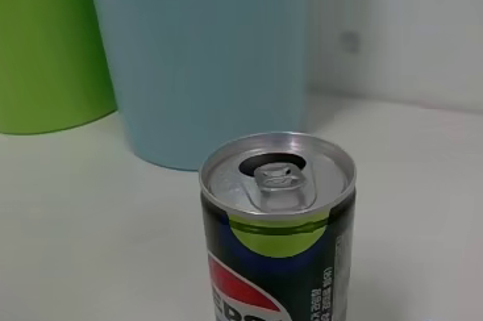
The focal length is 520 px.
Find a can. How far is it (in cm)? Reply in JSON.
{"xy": [278, 229], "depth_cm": 15.6}
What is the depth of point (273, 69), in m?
0.345
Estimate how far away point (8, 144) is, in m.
0.432
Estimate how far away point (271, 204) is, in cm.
16.2
